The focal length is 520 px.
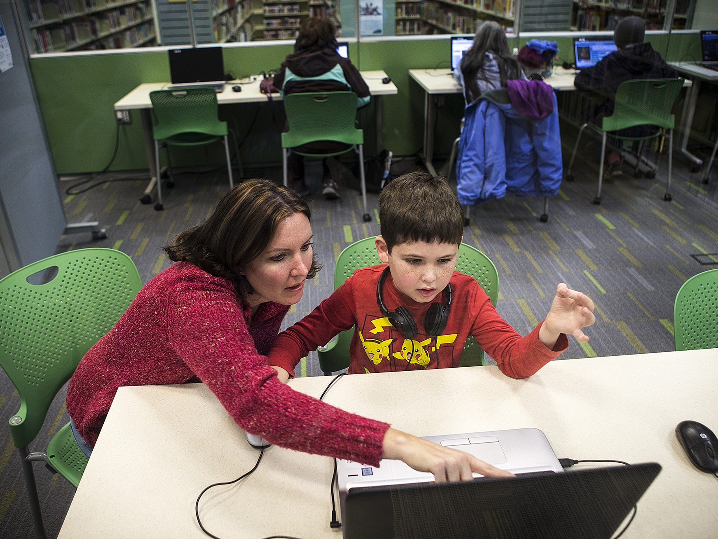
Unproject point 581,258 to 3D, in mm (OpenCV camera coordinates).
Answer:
(1228, -61, 2817)

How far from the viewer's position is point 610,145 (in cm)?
370

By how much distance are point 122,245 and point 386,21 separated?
8.34 feet

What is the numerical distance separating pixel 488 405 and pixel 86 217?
3.32 metres

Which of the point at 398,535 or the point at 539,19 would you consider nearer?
the point at 398,535

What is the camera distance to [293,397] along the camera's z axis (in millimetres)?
789

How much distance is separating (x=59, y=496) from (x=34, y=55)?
3.46 meters

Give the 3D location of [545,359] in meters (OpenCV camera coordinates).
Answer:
(0.35, 0.17, 0.97)

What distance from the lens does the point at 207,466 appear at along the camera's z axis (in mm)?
853

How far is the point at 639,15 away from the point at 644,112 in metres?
0.85

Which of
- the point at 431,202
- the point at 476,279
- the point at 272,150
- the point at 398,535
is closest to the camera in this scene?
the point at 398,535

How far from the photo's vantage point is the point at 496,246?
2.98 meters

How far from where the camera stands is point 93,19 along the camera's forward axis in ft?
14.6

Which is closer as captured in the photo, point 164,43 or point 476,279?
point 476,279

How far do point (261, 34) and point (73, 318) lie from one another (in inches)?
225

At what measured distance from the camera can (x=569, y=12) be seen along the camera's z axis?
13.3ft

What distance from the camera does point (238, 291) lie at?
1004 mm

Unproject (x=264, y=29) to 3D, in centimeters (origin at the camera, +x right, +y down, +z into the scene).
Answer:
(-114, -288, 623)

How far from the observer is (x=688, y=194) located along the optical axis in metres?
3.38

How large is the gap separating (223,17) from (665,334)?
4260 millimetres

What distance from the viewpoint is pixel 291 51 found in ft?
12.9

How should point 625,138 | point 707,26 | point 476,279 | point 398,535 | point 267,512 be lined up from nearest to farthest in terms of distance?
point 398,535
point 267,512
point 476,279
point 707,26
point 625,138
